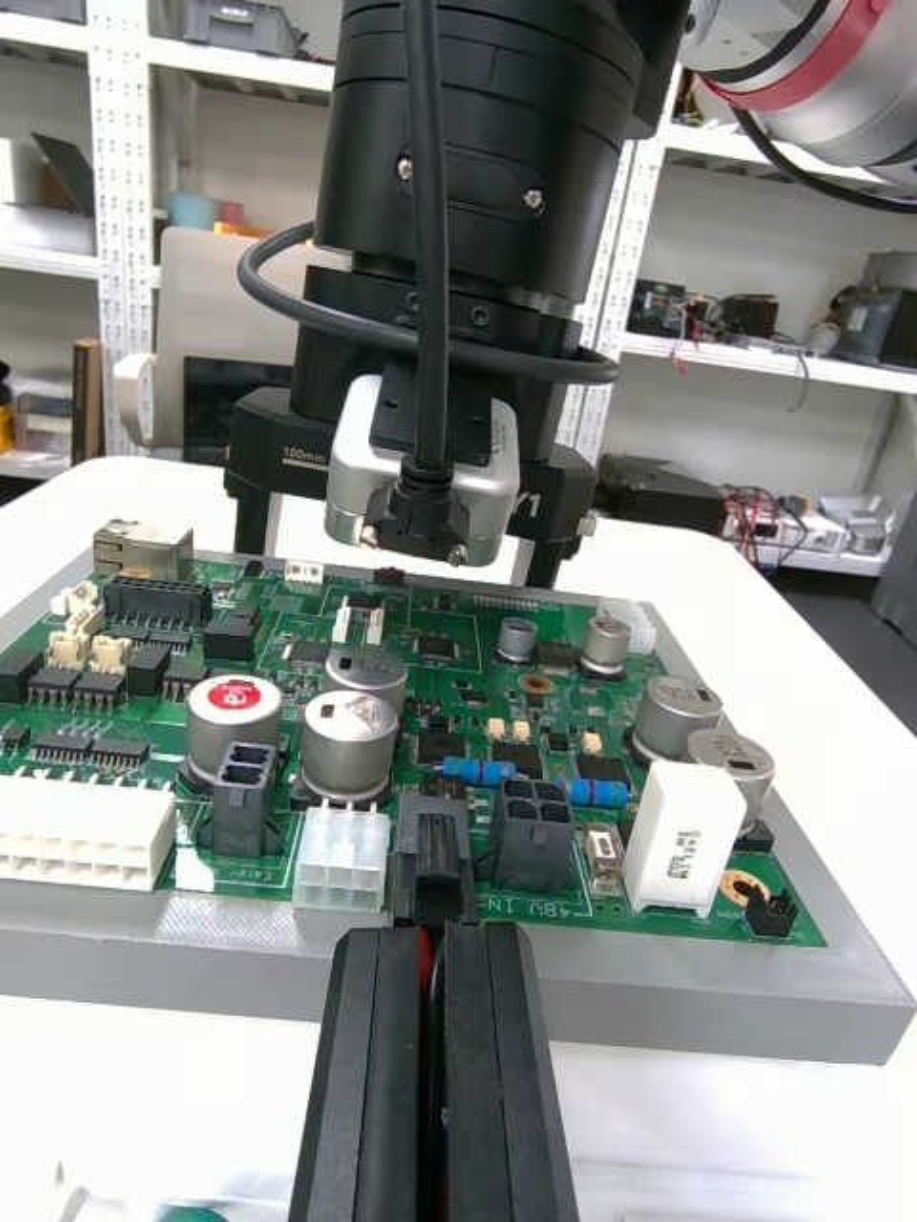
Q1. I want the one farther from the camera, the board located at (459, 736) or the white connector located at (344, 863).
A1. board

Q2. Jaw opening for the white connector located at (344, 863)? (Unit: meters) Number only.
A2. 0.014

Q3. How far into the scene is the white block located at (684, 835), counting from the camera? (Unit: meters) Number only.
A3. 0.113

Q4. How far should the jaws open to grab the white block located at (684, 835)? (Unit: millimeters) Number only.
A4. 15

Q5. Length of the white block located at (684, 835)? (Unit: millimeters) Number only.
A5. 24

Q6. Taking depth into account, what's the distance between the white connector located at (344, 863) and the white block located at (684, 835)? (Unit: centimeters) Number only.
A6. 5.2

